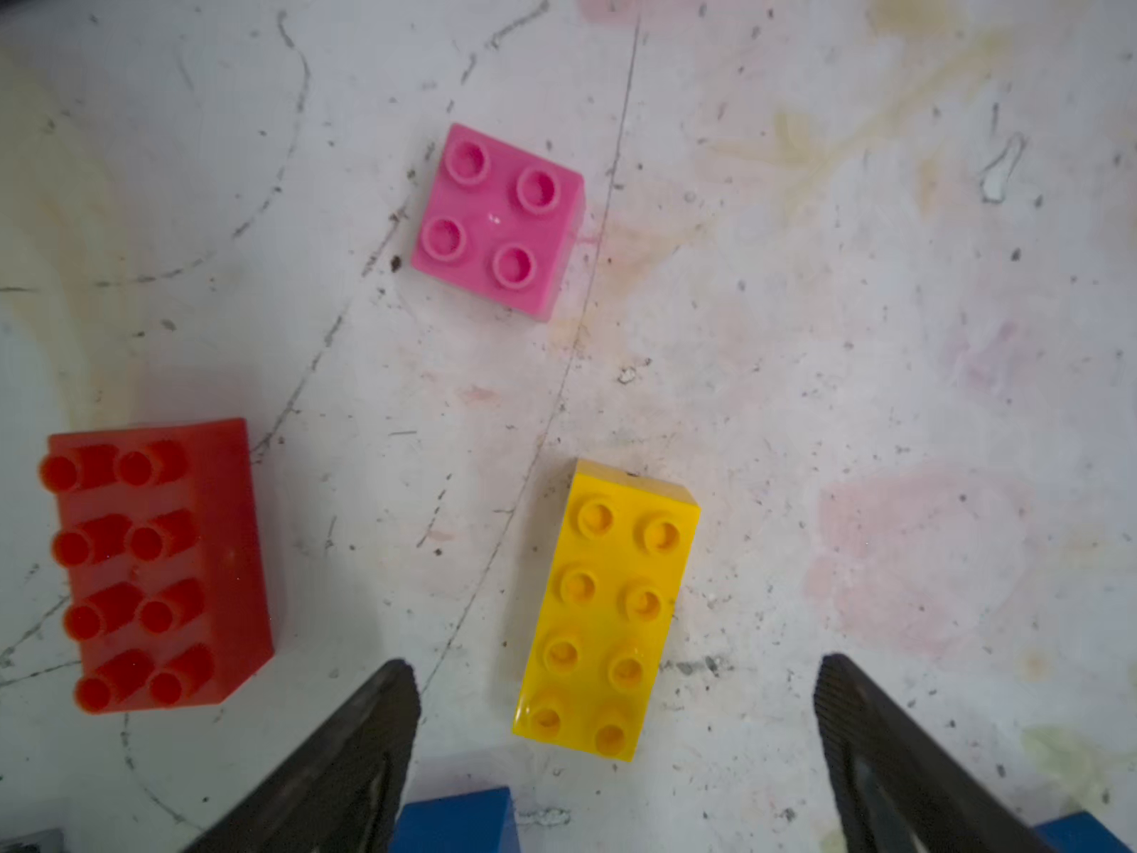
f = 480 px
Work out how long the red oblong brick at (159, 561) is. Report lengths in m. Digits only. Answer: 0.062
What is the distance between the camera and the red oblong brick at (159, 561) (m)? Digits only. Answer: 0.109
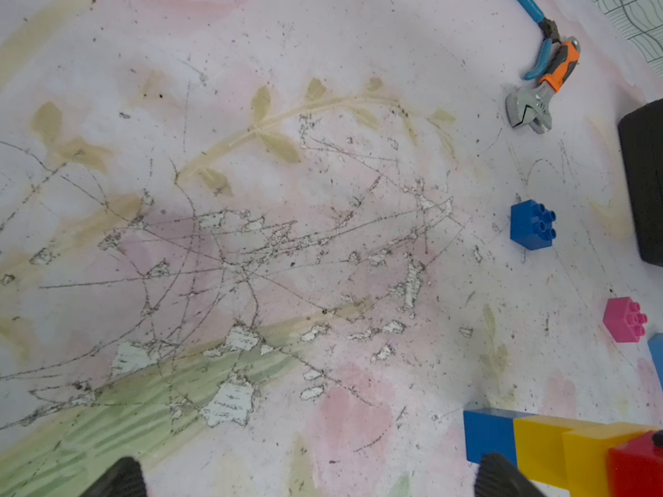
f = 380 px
What is the distance between the camera and the blue square brick at (531, 225) (m)? Digits only. Answer: 0.330
